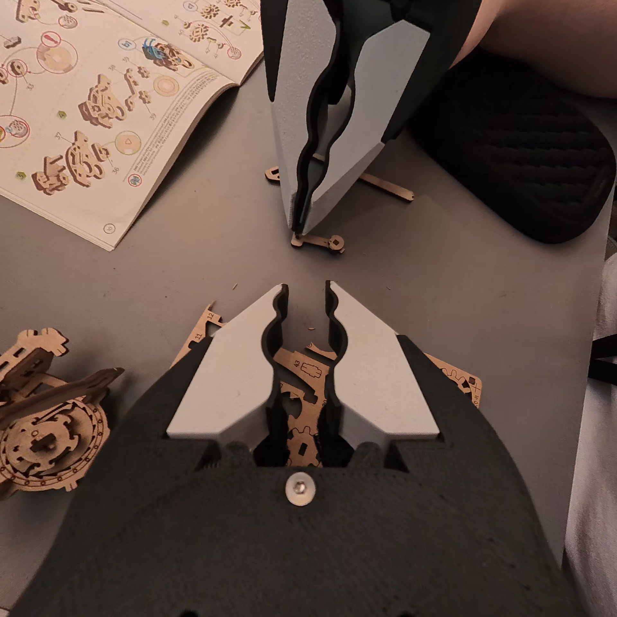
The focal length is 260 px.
camera proximity the surface at [427, 245] vs the surface at [54, 449]	the surface at [54, 449]
3D dist the surface at [597, 536] to the surface at [250, 196]	12.3 inches
the surface at [514, 104] camera range	8.3 inches
